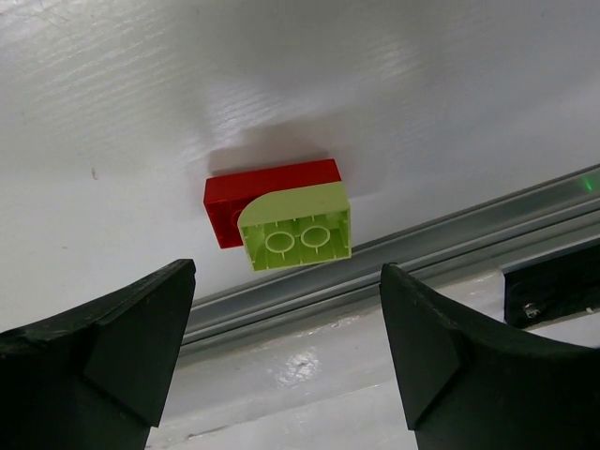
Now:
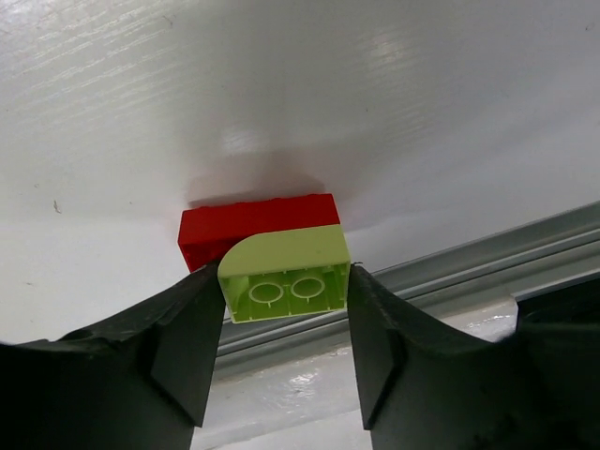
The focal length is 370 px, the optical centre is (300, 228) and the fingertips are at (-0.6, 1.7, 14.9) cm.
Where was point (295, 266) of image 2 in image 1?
[303, 214]
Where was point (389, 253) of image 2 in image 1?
[388, 221]
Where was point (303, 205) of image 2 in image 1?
[309, 169]
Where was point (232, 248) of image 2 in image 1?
[249, 204]
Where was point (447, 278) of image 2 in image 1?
[441, 251]
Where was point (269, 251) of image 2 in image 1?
[280, 205]
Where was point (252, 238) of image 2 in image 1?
[266, 195]
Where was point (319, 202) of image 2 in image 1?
[323, 165]
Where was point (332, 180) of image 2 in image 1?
[334, 148]
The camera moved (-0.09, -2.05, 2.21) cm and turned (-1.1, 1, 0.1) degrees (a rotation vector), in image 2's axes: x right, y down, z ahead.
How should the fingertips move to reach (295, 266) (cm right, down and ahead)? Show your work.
Match in image 1: (303, 214)
Lens distortion: small
Without the rotation = (303, 214) rotated by (1.1, -1, -0.1) degrees = (297, 207)
Shift in y = 207 - 266 = -59 px
Pixels from centre = 207 - 228 = -21 px
Depth = (focal length * move down - pixels from centre * move ahead) / shift = (370 * (-2.05) - (-21) * 2.21) / (-59) = (-758.5 - (-46.41)) / (-59) = -712.09 / (-59) = 12.1 cm
Right of the camera = (x - centre x) * depth / focal length = (295 - 300) * 12.1 / 370 = -0.2 cm
Down from the camera = (y - centre y) * depth / focal length = (266 - 228) * 12.1 / 370 = 1.2 cm
Offset = (right, down, depth) - fingertips = (-0.2, 1.2, 12.1) - (-0.6, 1.7, 14.9) = (0.4, -0.5, -2.8) cm
If I closed now, would that point be between the fingertips? no
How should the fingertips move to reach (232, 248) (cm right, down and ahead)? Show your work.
Match in image 1: (249, 204)
Lens distortion: small
Without the rotation = (249, 204) rotated by (1.1, -1, -0.1) degrees = (242, 197)
Shift in y = 197 - 248 = -51 px
Pixels from centre = 197 - 228 = -31 px
Depth = (focal length * move down - pixels from centre * move ahead) / shift = (370 * (-2.05) - (-31) * 2.21) / (-51) = (-758.5 - (-68.51)) / (-51) = -689.99 / (-51) = 13.5 cm
Right of the camera = (x - centre x) * depth / focal length = (232 - 300) * 13.5 / 370 = -2.5 cm
Down from the camera = (y - centre y) * depth / focal length = (248 - 228) * 13.5 / 370 = 0.7 cm
Offset = (right, down, depth) - fingertips = (-2.5, 0.7, 13.5) - (-0.6, 1.7, 14.9) = (-1.9, -1.0, -1.4) cm
If I closed now, would that point be between the fingertips? maybe
